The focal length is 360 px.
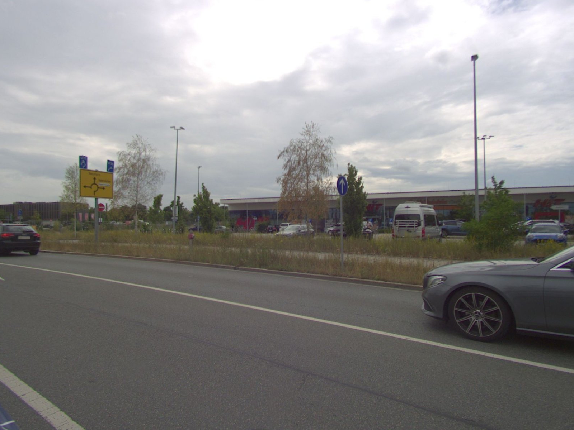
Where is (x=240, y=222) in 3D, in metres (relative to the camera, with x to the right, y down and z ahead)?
(-9.78, 1.51, 74.67)

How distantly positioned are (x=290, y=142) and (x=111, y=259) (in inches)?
399

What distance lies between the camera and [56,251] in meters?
17.4

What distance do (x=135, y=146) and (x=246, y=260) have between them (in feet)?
65.5

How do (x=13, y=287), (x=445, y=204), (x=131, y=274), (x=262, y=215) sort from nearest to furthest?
(x=13, y=287) → (x=131, y=274) → (x=445, y=204) → (x=262, y=215)

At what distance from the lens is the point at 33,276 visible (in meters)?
9.12

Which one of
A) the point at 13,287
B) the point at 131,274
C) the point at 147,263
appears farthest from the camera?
the point at 147,263

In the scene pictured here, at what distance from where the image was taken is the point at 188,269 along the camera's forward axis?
1124cm

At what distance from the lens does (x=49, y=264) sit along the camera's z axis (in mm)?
12314

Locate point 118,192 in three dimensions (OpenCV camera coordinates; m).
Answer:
(-12.46, -1.61, 25.69)

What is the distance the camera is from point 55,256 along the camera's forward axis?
15.8m

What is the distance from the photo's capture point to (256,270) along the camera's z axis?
10.7 m

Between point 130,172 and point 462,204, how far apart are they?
153ft

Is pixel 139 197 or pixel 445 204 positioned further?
pixel 445 204

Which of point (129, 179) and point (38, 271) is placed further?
point (129, 179)

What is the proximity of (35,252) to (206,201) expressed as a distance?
627 inches

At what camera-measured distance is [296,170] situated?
18367mm

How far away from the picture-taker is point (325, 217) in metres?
18.2

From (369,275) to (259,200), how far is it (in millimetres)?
59592

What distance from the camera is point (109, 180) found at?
1867 centimetres

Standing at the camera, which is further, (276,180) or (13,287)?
(276,180)

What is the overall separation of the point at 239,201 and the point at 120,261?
5629 centimetres

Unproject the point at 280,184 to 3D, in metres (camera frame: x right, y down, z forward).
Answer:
(-0.38, -1.57, 19.17)
